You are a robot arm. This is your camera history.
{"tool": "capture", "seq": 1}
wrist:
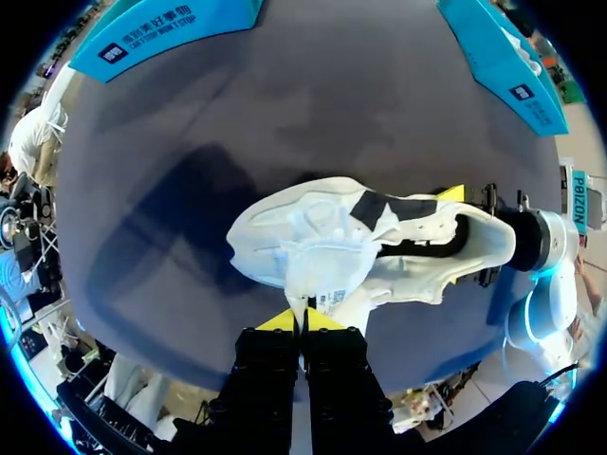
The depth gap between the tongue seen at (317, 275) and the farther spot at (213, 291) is 111 mm.
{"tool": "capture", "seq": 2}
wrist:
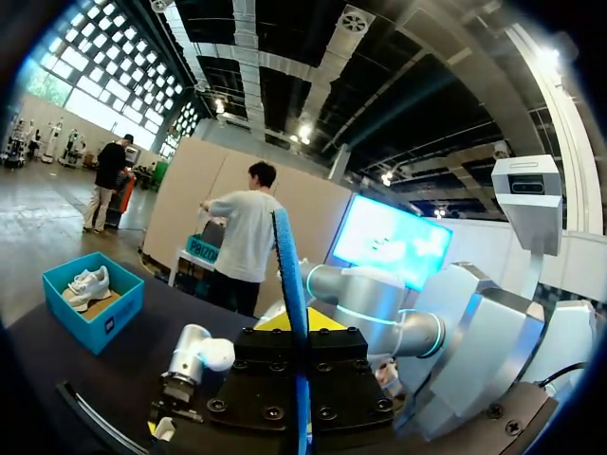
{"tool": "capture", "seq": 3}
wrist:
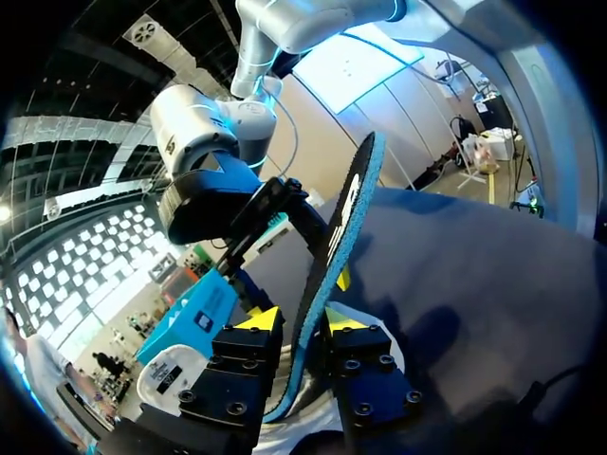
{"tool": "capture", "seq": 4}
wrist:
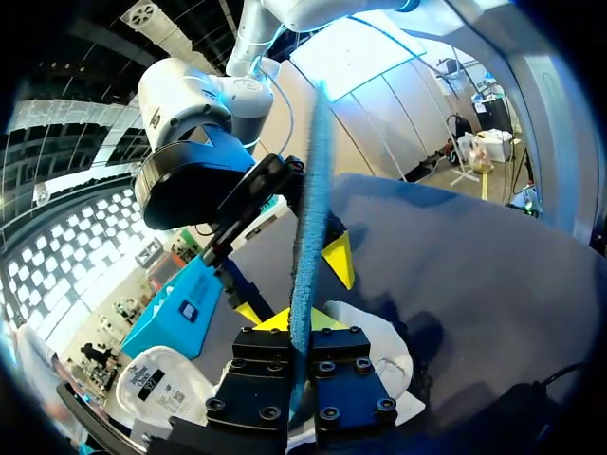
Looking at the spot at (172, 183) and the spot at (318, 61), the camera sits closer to the spot at (172, 183).
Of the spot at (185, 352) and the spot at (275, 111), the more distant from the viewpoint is the spot at (275, 111).
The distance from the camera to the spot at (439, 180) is 1682 mm.
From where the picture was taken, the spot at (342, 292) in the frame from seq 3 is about 330 mm away.
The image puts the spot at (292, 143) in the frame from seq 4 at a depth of 1895 mm.
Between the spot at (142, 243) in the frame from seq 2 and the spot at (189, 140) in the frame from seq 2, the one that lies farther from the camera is the spot at (142, 243) in the frame from seq 2.
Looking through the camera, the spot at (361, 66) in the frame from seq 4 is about 1189 mm away.
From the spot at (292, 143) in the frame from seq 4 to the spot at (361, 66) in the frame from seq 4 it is 1046 mm.
